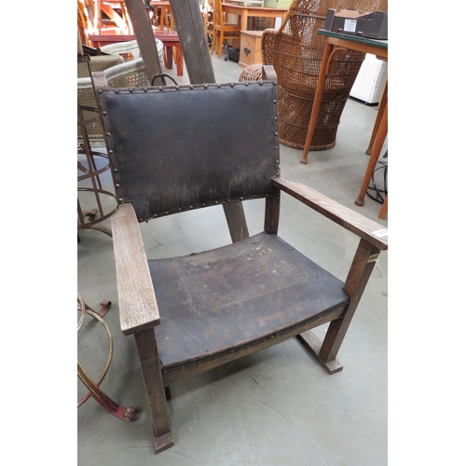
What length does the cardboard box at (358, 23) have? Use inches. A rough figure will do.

12 inches

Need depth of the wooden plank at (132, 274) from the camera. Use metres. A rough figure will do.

0.96 metres

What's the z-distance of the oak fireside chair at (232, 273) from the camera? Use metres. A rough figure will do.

1.25 metres

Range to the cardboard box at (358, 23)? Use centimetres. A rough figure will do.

201 centimetres

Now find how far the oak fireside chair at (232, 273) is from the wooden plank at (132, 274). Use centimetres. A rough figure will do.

38 centimetres

